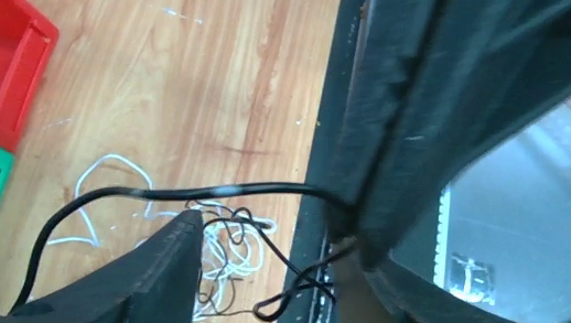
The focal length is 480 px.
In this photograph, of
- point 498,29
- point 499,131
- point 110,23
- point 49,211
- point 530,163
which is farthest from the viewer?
point 530,163

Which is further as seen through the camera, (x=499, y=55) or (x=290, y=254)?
(x=290, y=254)

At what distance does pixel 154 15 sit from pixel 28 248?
253mm

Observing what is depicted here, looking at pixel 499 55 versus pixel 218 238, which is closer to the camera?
pixel 499 55

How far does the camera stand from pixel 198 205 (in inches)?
17.03

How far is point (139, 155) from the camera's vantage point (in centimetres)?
42.9

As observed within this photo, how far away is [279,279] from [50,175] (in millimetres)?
221

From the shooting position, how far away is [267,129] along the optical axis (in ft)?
1.580

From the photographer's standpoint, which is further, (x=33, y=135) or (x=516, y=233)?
(x=516, y=233)

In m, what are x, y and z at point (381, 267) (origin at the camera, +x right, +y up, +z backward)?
(0.020, -0.022, -0.100)

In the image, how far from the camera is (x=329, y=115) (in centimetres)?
52.2

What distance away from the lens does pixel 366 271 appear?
0.100 metres

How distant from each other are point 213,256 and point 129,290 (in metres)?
0.348

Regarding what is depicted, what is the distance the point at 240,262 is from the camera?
430 millimetres

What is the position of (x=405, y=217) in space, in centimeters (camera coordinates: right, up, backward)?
(1.8, -0.8, -7.2)

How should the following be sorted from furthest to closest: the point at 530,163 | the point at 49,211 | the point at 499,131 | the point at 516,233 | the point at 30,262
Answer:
the point at 530,163
the point at 516,233
the point at 49,211
the point at 30,262
the point at 499,131

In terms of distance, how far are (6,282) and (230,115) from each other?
9.59 inches

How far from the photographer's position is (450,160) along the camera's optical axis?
0.246 ft

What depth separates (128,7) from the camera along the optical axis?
47.1 centimetres

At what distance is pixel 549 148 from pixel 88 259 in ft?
1.808

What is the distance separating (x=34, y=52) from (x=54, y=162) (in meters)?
0.094

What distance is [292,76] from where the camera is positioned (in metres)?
0.512

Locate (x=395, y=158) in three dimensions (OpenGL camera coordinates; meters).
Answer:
(0.015, 0.000, -0.068)
